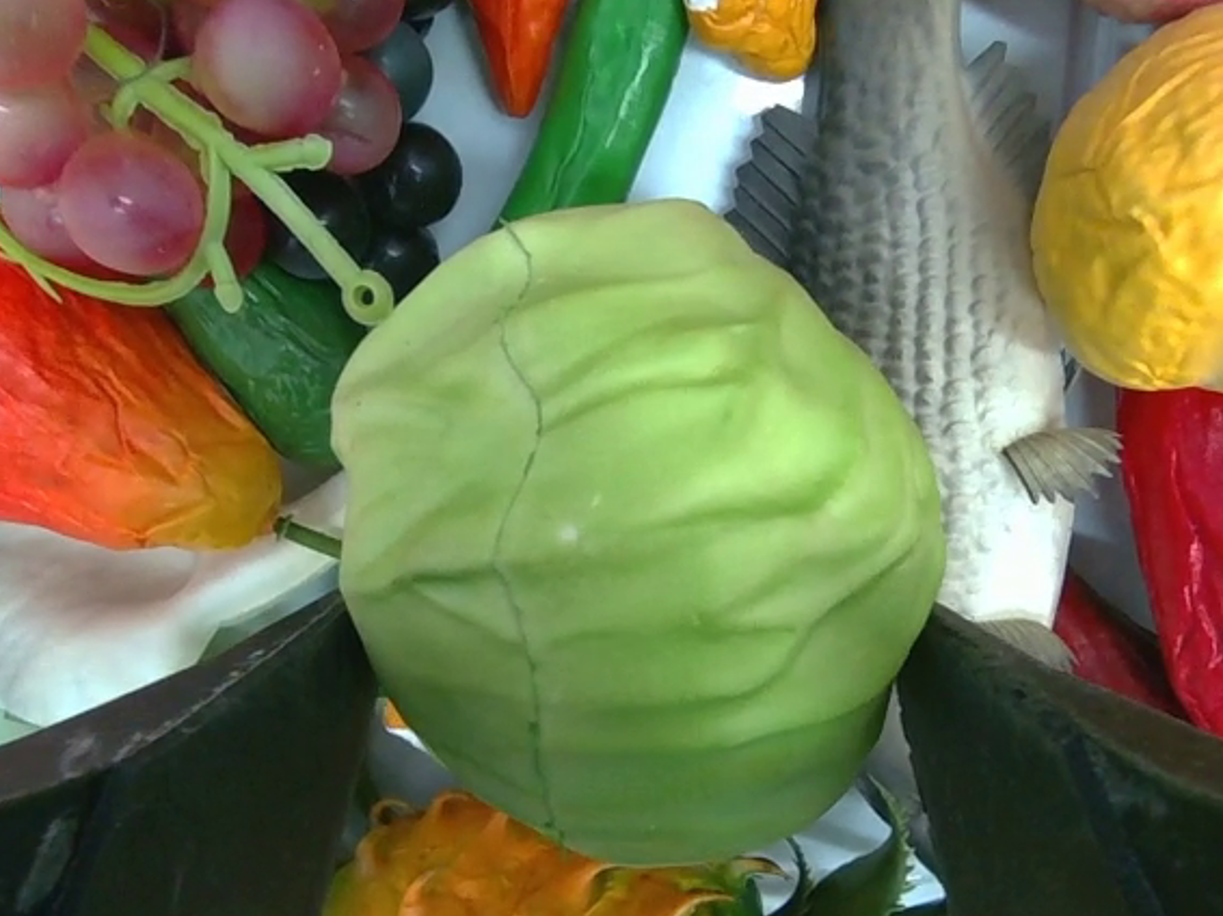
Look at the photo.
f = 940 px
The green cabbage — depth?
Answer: About 9.9 cm.
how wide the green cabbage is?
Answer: Something like 8.4 cm.
